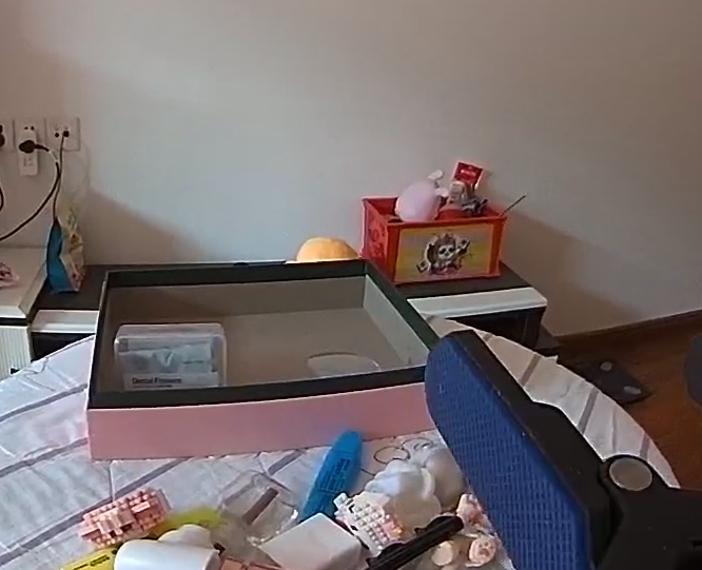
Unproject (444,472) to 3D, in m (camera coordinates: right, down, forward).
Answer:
(0.066, 0.122, 0.411)

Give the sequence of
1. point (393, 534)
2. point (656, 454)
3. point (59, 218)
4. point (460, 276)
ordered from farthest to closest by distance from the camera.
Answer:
point (460, 276)
point (59, 218)
point (656, 454)
point (393, 534)

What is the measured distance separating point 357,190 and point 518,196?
0.496m

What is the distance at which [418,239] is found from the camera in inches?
61.68

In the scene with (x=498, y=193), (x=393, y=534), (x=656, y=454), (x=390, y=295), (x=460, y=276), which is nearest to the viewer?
(x=393, y=534)

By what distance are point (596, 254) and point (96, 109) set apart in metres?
1.568

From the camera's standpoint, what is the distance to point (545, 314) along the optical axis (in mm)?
2032

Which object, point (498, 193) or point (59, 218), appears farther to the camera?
point (498, 193)

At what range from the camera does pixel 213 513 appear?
0.385 m

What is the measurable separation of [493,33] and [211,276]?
4.344 ft

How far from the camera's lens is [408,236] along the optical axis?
1.556 metres

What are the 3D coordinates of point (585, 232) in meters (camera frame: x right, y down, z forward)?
(0.751, -0.130, 1.968)

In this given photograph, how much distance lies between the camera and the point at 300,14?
4.952 feet

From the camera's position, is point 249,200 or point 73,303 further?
point 249,200

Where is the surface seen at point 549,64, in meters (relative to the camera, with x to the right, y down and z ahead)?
(0.601, -0.586, 1.743)

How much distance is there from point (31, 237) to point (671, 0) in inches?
81.36

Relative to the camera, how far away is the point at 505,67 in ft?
5.605

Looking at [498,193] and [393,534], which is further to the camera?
[498,193]

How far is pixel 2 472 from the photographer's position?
1.301ft

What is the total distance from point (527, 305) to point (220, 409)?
3.902ft

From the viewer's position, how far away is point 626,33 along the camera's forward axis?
1.785 m

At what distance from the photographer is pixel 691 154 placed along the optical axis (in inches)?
78.88

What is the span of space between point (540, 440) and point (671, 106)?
218.3cm
